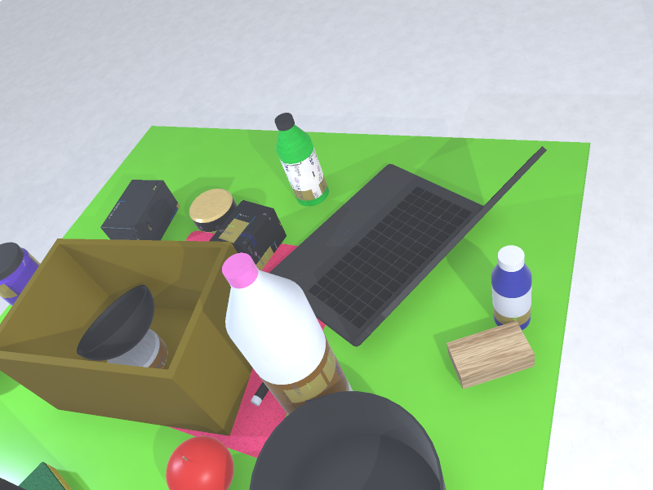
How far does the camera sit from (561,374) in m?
1.539

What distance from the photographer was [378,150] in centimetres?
104.5

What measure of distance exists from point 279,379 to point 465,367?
0.804 ft

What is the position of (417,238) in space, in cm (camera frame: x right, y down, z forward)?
(14.3, -1.0, 86.8)

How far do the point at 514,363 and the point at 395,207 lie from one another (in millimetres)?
339

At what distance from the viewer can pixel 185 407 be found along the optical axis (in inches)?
27.30

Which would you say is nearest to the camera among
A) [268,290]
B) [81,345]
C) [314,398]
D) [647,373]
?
[268,290]

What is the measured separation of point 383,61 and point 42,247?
72.48 inches

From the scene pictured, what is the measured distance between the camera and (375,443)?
687mm

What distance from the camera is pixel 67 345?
2.798ft

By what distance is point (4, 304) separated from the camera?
232.9 centimetres

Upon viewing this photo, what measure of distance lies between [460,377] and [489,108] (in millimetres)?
1877

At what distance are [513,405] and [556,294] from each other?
174 millimetres

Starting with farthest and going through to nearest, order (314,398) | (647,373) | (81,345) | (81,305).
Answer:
(647,373) > (81,305) > (81,345) > (314,398)

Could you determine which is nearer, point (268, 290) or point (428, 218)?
point (268, 290)

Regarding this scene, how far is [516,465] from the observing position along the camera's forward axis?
2.080 feet

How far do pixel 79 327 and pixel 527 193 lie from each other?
74.3 cm

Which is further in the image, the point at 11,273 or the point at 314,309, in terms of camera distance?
the point at 11,273

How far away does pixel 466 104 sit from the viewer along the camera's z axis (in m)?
2.387

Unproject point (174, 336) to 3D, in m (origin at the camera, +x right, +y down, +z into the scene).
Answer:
(-0.242, 0.145, 0.881)

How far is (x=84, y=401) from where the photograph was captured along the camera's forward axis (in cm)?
78.0

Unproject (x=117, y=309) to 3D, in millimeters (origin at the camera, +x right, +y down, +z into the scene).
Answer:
(-331, 103, 876)
